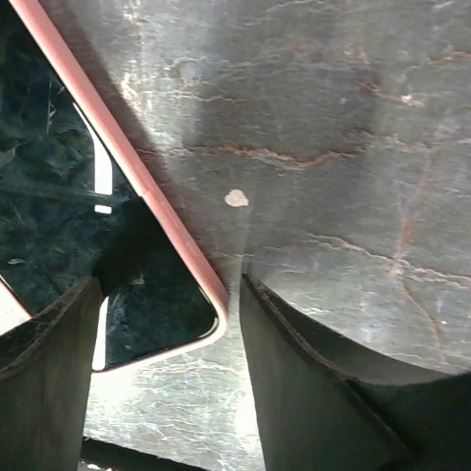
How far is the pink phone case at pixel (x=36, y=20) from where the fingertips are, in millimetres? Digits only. 92
